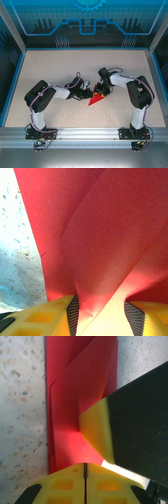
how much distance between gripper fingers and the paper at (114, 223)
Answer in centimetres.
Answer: 5.4
